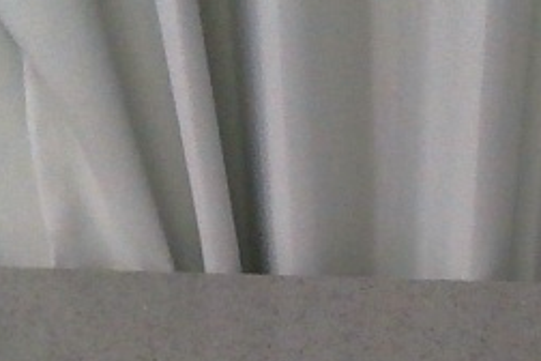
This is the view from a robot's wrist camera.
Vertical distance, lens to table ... 36 cm.
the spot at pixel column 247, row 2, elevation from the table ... 21 cm.
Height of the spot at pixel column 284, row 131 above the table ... 12 cm.
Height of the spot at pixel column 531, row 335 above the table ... 0 cm.
